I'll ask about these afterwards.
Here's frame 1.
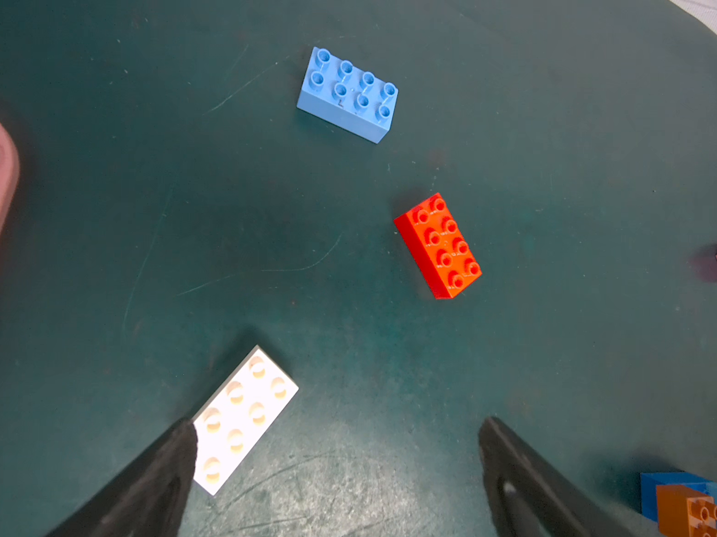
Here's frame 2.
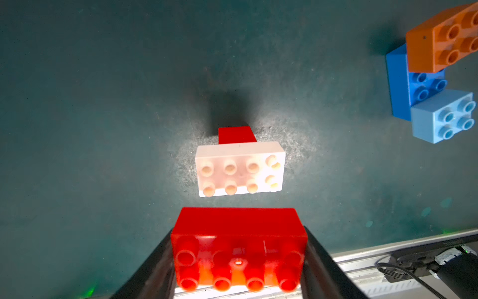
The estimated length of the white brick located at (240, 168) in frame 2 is 2 inches.
